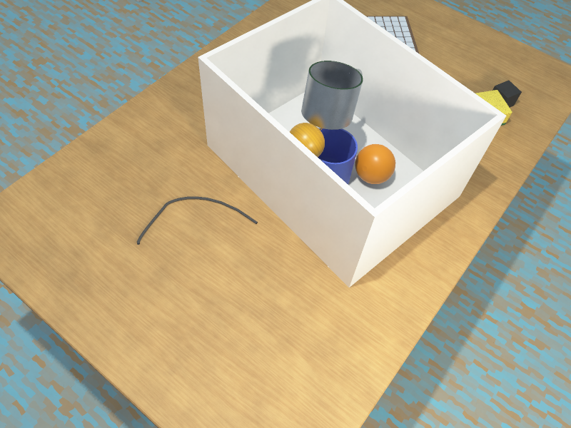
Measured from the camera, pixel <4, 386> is 137.0 centimetres away.
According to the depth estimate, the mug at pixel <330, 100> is 84.0 centimetres from the camera.
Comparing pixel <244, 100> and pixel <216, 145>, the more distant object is pixel <216, 145>.
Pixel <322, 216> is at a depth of 81.6 centimetres.
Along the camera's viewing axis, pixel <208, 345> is 81.7 centimetres out.
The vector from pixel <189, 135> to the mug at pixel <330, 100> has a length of 33.9 centimetres.
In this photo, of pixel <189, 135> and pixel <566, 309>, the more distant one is pixel <566, 309>.
